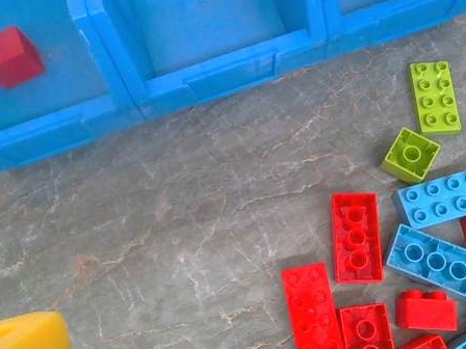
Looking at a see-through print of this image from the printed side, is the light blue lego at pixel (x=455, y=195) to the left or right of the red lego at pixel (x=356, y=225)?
right
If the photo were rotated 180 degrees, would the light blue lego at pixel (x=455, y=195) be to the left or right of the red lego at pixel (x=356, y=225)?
left
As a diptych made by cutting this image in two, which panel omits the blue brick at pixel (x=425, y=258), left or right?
left
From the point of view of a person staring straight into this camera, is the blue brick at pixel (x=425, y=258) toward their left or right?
left
